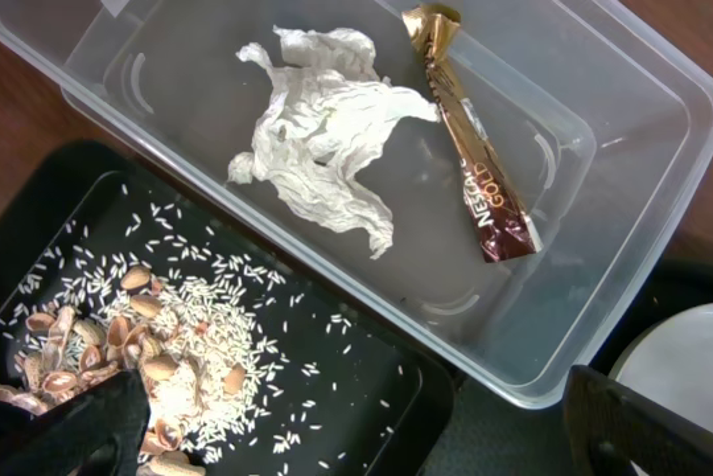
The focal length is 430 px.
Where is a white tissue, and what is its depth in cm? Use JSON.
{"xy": [336, 111], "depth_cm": 24.3}
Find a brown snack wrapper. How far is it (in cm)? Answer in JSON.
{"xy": [509, 237], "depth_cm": 27.0}
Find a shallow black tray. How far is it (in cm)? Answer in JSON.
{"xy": [71, 196], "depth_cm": 26.5}
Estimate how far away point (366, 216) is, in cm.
26.7
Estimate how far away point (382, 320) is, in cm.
28.5
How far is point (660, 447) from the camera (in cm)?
6.6
